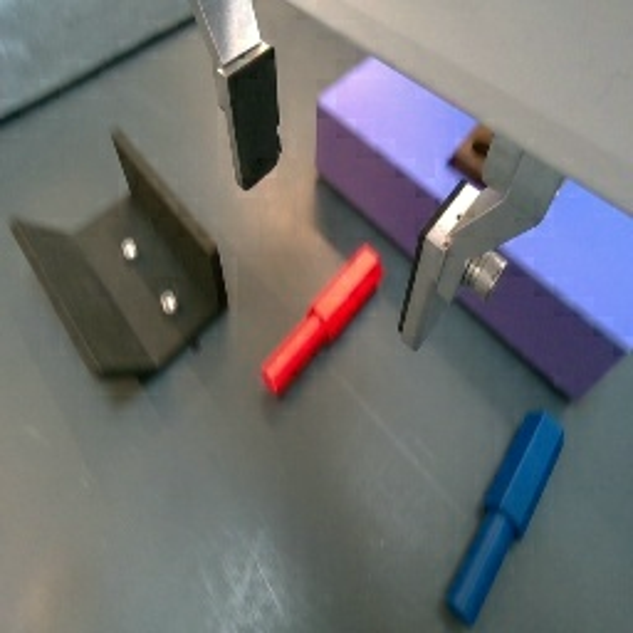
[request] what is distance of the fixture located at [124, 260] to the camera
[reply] Roughly 0.279 m
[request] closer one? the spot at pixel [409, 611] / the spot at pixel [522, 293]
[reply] The spot at pixel [409, 611]
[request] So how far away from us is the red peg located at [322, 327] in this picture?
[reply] Roughly 0.249 m
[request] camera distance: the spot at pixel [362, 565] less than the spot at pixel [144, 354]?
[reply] Yes
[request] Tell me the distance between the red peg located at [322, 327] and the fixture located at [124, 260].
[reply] Roughly 0.150 m
